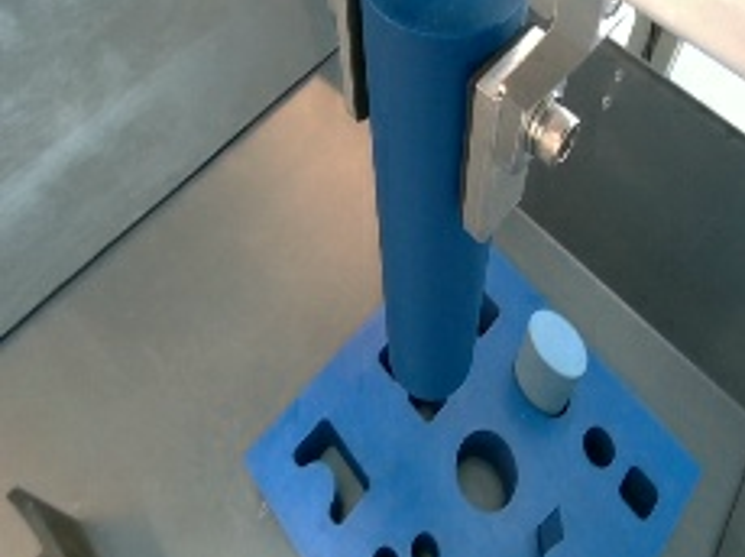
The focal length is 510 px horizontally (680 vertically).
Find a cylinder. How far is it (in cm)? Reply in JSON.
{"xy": [552, 361], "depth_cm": 33.2}
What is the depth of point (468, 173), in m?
0.127
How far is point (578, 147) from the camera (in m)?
0.438
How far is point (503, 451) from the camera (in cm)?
37.1
